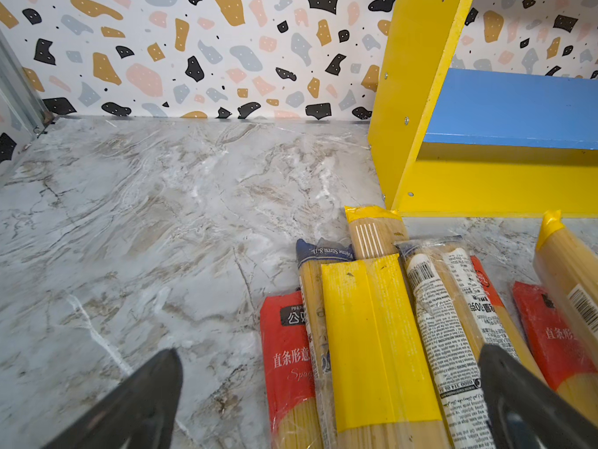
Prompt: To slide the blue board at <494, 108> toward the centre of the photo, which side of it should you push on, left or right?
1: right
2: left
Response: 1

Prompt: If the red pack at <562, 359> were moved across to the opposite side of the gripper, which way would it go in the image, right or left?
1: right
2: left
Response: 2

